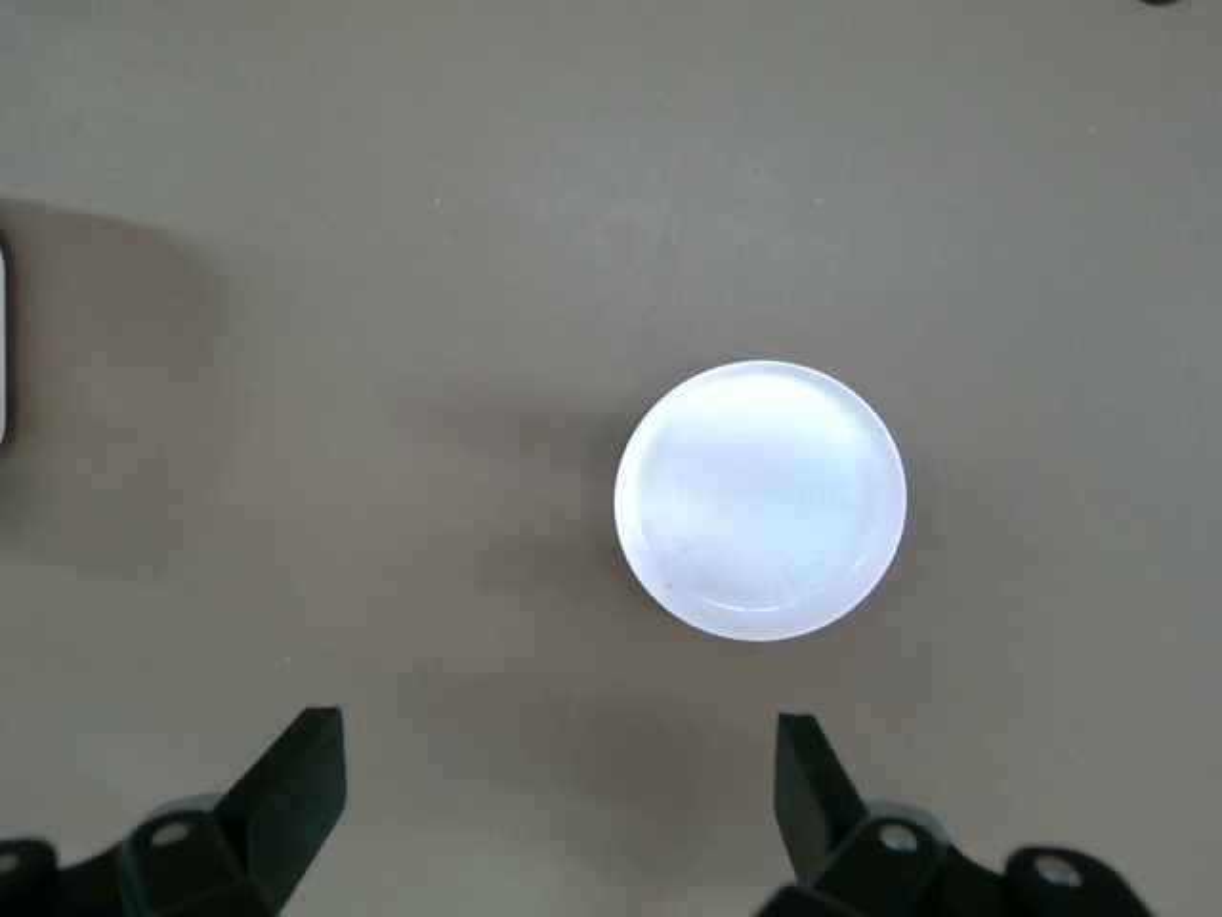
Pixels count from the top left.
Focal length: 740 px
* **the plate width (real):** 185 mm
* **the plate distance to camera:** 486 mm
